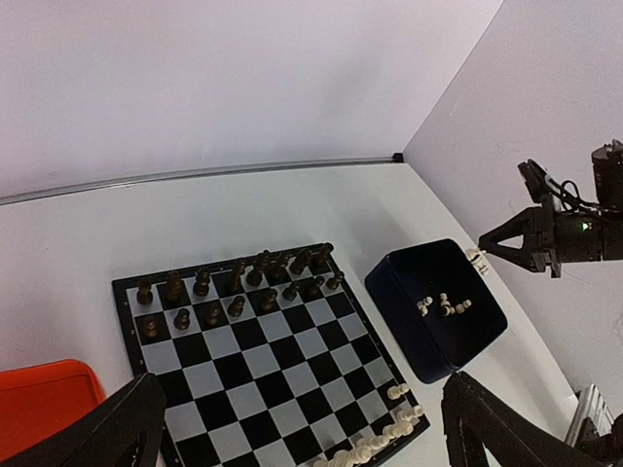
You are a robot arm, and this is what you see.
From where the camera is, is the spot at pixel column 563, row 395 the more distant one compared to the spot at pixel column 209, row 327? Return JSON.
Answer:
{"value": true}
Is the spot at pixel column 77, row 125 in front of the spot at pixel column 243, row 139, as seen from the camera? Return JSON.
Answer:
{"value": true}
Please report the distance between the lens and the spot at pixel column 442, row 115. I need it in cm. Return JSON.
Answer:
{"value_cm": 70.9}
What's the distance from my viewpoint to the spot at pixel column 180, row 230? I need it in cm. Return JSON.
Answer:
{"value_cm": 40.2}
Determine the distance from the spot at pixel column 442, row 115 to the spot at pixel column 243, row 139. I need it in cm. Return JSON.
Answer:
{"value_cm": 48.4}
